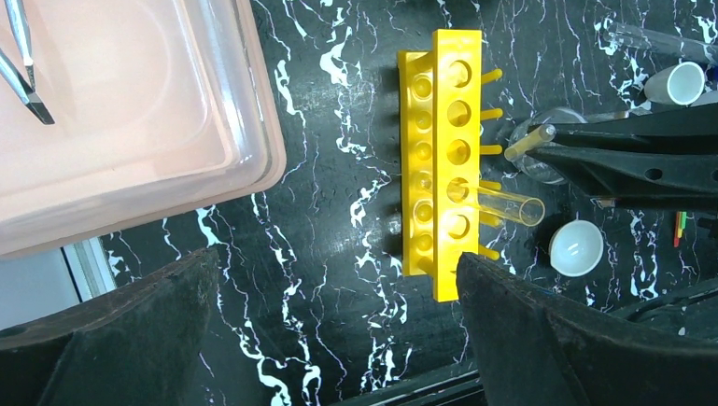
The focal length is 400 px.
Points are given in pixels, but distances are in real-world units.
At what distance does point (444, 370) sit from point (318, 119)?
321mm

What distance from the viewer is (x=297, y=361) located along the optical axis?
0.432 metres

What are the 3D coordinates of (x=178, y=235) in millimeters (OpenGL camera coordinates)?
(-177, -32, -388)

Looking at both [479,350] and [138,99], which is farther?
[138,99]

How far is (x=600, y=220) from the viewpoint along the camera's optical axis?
1.615 ft

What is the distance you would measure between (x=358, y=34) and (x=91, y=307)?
37.3cm

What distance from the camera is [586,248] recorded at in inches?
18.47

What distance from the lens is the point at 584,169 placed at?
1.018 ft

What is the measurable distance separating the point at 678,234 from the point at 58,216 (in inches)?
25.84

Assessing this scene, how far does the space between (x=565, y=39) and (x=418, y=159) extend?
9.18 inches

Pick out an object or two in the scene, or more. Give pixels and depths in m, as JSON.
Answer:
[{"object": "pink box", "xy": [93, 122], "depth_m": 0.332}, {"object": "desk", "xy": [327, 169], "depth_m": 0.412}]

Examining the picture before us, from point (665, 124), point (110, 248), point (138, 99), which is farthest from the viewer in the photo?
point (110, 248)

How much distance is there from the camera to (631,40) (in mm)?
469

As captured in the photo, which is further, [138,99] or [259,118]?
[138,99]

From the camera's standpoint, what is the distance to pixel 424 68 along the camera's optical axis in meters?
0.367

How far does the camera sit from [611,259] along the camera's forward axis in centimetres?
50.3

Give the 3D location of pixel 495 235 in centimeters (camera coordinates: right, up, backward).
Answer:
(15.4, -3.7, -46.3)

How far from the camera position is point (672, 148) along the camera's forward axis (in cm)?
29.1
